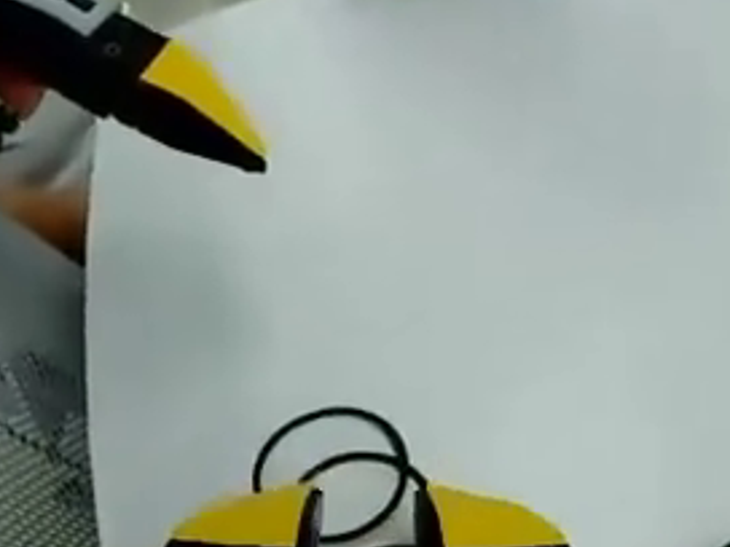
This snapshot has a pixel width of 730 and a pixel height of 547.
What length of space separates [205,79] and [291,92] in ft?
0.52

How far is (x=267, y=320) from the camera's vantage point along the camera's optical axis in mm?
197

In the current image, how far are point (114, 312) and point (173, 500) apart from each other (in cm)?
8.9

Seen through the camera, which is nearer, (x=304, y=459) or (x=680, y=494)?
(x=680, y=494)

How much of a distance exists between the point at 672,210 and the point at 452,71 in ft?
0.50

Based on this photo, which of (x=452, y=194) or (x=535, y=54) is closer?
(x=452, y=194)

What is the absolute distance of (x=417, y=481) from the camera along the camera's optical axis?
0.485 ft

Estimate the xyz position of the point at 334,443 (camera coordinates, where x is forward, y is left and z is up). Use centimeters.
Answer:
(16.1, 0.9, -5.0)

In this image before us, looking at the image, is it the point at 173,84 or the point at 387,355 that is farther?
the point at 387,355

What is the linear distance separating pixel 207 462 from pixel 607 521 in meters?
0.12

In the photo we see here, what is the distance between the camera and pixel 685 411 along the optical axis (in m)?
0.14

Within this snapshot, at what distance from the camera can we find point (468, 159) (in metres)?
0.24

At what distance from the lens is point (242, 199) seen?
248 mm

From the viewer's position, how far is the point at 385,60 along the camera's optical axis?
32.4cm

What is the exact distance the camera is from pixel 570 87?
0.886 ft

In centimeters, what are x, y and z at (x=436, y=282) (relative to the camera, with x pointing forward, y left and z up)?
(19.7, -2.5, -0.4)

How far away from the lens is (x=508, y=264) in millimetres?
196

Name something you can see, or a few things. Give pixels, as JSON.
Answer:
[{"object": "black rubber rings", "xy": [342, 470]}]
